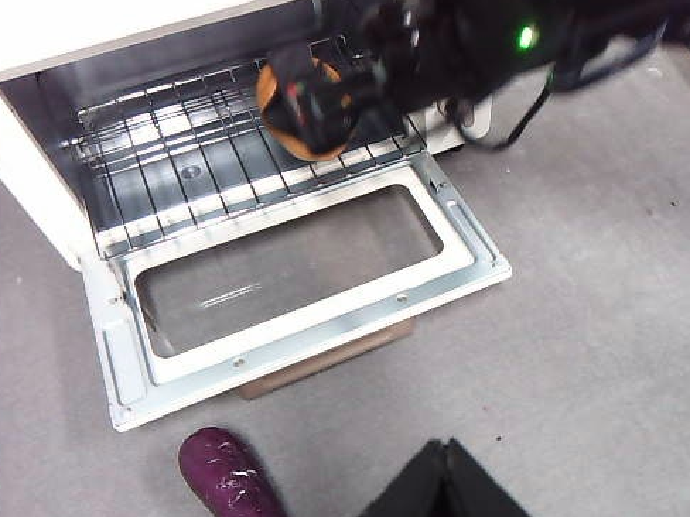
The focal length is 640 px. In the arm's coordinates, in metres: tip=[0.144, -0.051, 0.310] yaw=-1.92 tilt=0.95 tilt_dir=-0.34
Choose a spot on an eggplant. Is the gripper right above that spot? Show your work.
Eggplant: at (241, 504)
Going straight down, the gripper lands: below the picture
Error right in the picture ≈ -0.131 m
Error up in the picture ≈ 0.091 m
Picture right, in the arm's axes = (cos(yaw), sin(yaw)) = (cos(-1.92), sin(-1.92)) = (-0.342, -0.940)
Picture up, in the arm's axes = (-sin(yaw), cos(yaw)) = (0.940, -0.342)
Move = error right × picture right + error up × picture up = -0.131 × (-0.342, -0.940) + 0.091 × (0.940, -0.342) = (0.130, 0.092) m
Goal = tip + move = (0.144, -0.051) + (0.130, 0.092) = (0.274, 0.041) m
Distance to move = √(0.130² + 0.092²) = 0.159 m
Lined up (within 0.02 m)? 0.159 ≥ 0.02, so no
